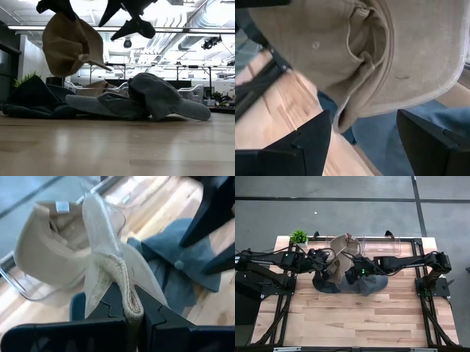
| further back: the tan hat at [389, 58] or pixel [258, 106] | pixel [258, 106] |
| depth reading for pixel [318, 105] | 39.7 cm |
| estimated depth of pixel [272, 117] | 44.3 cm |
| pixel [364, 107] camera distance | 19.1 cm |
